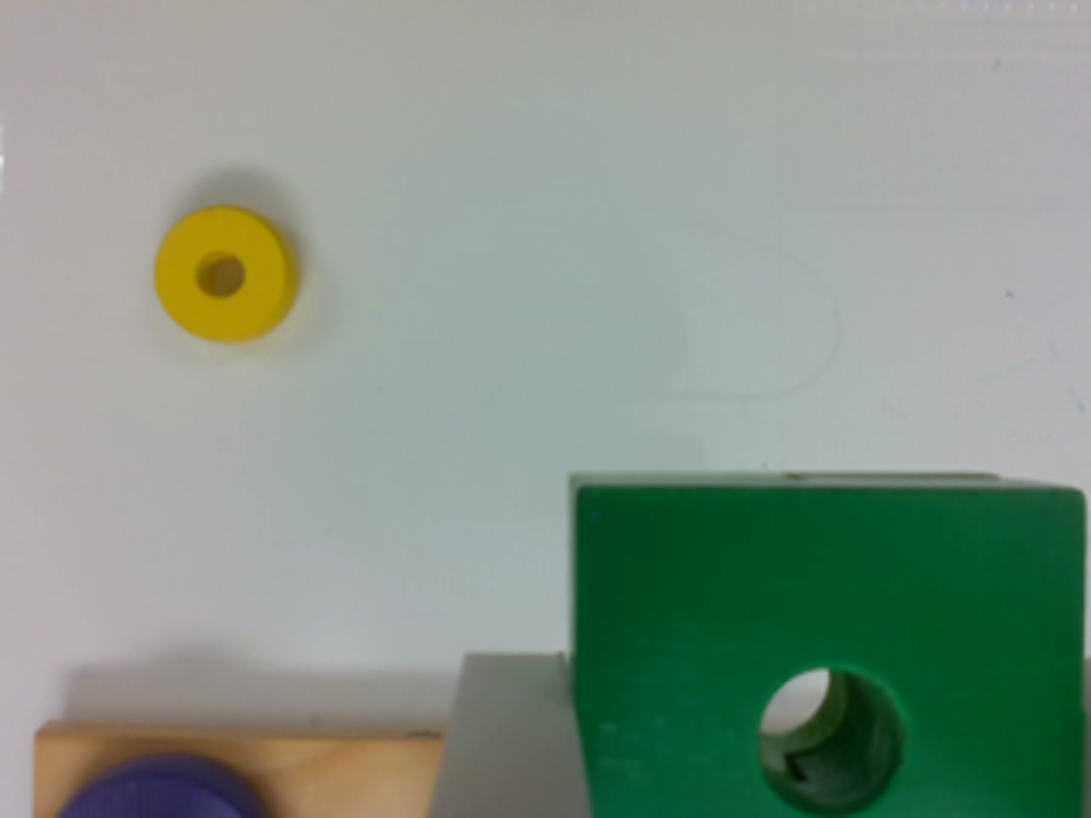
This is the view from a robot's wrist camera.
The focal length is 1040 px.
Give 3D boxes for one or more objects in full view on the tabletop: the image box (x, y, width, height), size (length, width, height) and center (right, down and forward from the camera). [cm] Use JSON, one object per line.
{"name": "yellow round ring", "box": [157, 208, 140, 133], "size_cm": [4.6, 4.4, 1.6], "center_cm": [-11.0, -4.7, 37.0]}

